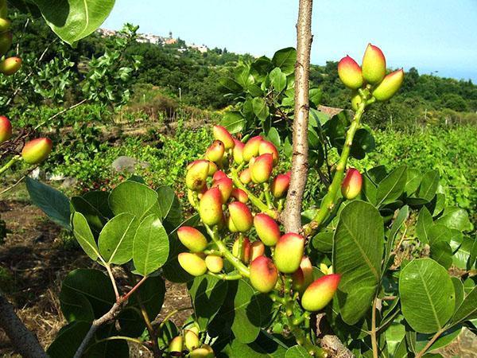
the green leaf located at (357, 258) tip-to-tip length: 7 cm
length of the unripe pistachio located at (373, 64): 2 cm
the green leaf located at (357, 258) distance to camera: 39 cm
